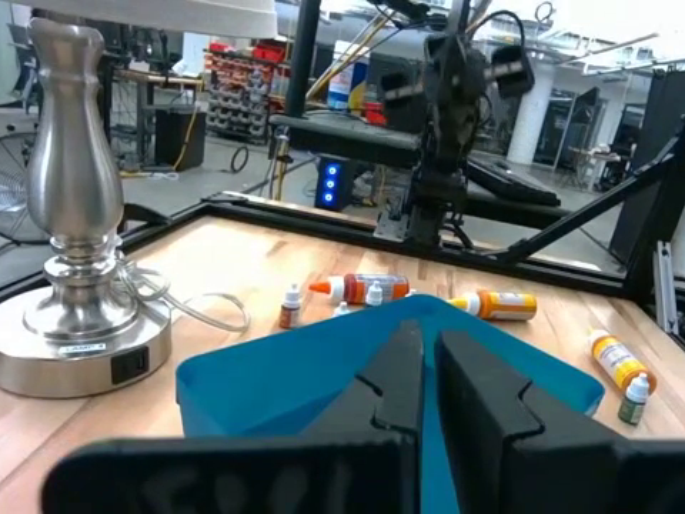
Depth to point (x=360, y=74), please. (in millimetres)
1389
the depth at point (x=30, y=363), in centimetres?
37.8
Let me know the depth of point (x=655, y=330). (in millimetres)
687
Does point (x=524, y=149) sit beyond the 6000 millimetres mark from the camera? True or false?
false
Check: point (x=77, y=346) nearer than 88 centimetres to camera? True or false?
true
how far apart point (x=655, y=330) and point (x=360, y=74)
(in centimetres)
106.4
